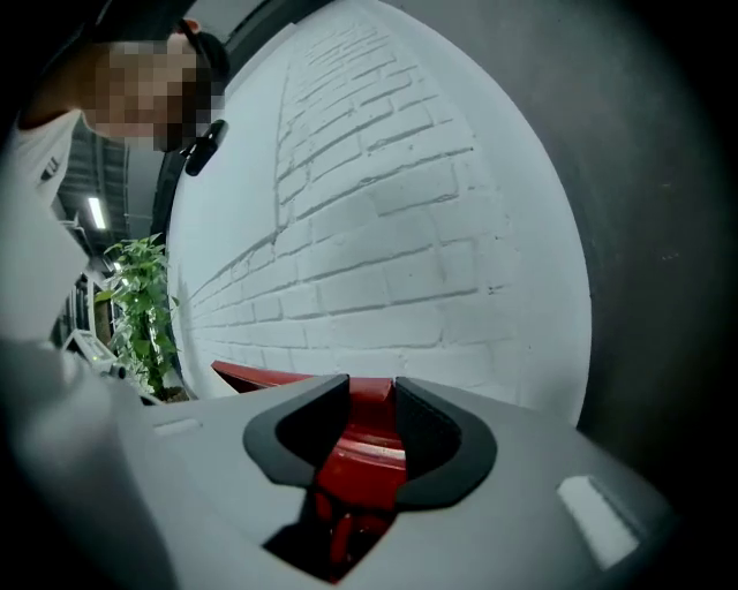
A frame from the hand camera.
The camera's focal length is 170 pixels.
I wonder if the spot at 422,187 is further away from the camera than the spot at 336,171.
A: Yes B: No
B
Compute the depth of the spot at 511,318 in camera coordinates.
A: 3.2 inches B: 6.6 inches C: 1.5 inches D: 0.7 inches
B
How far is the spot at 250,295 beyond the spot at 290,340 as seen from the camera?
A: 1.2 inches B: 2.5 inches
B
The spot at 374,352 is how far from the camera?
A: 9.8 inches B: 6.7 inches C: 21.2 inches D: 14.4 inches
A
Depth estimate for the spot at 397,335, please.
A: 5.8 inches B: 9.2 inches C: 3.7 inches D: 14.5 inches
B
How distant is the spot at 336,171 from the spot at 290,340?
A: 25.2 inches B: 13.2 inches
B
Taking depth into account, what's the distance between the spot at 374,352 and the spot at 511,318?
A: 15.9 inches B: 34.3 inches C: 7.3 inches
C
